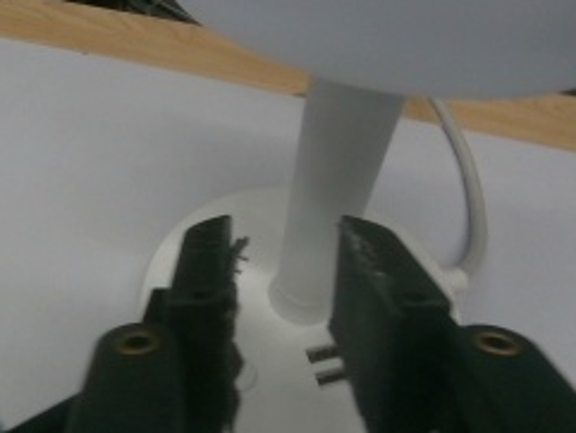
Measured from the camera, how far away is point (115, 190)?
251 mm

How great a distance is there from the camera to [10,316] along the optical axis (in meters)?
0.197

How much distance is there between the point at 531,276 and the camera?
252 millimetres

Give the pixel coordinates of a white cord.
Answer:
[467, 187]

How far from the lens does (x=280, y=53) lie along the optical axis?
3.18 inches

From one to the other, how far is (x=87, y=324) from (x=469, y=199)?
0.642 ft

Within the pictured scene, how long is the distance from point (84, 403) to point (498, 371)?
52 mm

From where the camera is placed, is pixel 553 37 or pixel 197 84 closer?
pixel 553 37

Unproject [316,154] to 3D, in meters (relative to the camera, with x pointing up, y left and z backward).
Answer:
(0.016, -0.007, -0.133)

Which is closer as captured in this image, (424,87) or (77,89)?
(424,87)

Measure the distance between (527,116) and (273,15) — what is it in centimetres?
34.3

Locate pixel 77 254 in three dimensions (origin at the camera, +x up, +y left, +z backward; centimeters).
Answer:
(-1.7, 9.4, -22.2)

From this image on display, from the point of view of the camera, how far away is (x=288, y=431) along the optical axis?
154mm

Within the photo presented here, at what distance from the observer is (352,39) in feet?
0.250

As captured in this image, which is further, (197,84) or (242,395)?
(197,84)

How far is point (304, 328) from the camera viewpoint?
178 mm

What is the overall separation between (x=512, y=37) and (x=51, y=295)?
19.2cm

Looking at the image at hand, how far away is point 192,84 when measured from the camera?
32.0 centimetres
